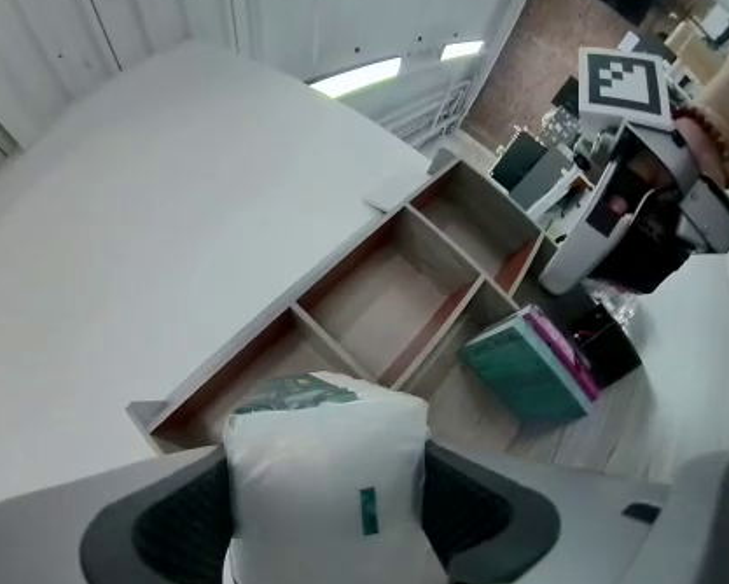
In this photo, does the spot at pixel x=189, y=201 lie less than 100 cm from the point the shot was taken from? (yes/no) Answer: Yes
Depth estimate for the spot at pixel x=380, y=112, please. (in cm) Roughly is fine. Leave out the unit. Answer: 316
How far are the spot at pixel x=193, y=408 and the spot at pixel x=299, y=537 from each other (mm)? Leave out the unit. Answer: 437
